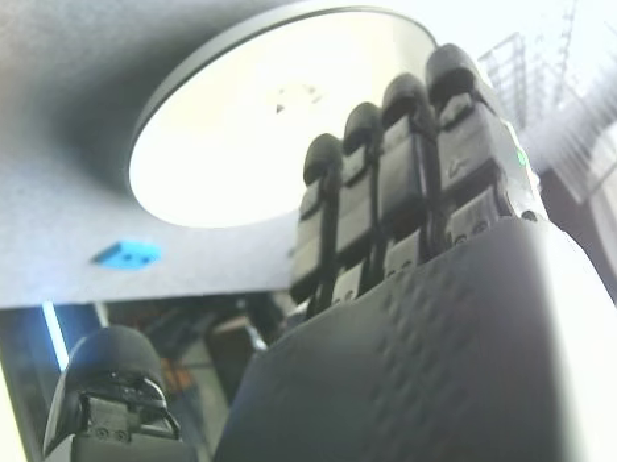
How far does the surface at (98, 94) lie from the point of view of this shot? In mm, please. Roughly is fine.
197

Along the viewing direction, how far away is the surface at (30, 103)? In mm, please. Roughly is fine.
187

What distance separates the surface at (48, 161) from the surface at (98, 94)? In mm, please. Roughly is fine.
50

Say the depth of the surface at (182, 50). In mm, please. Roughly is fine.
196

